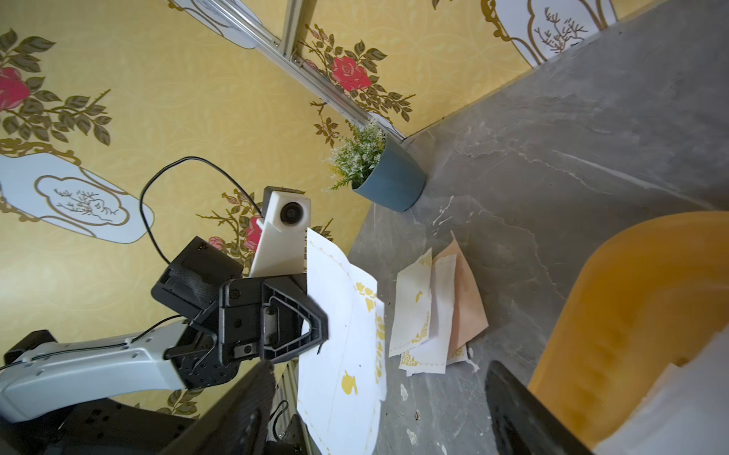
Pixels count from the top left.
### pointing line of jaws within 20 millimetres of the potted plant at (370,163)
No.

### The white stationery paper sheet at (411,323), left of the hand or right of it?
Right.

### Distance from the jaw tips to the potted plant at (370,163) along the approach axis?
445 millimetres.

### Along the direction of approach, how far does the white stationery paper sheet at (411,323) lie ahead of the tips?
220 millimetres.

